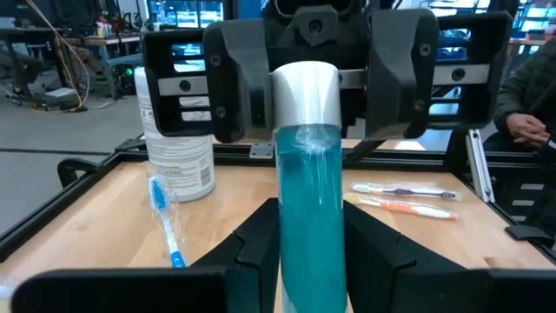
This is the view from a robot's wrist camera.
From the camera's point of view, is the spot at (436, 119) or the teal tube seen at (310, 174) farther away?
The spot at (436, 119)
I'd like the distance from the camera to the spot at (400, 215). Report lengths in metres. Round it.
Approx. 0.46 m
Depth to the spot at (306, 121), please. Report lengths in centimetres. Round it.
Approx. 9 cm
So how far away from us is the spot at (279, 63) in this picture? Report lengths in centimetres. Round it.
Approx. 14 cm
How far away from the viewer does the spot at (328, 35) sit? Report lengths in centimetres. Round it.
Approx. 14 cm
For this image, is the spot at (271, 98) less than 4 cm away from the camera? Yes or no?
No
